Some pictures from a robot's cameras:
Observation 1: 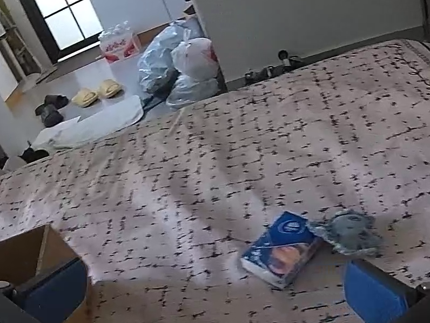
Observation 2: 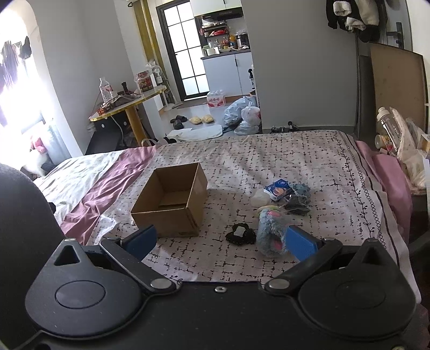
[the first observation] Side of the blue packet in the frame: right.
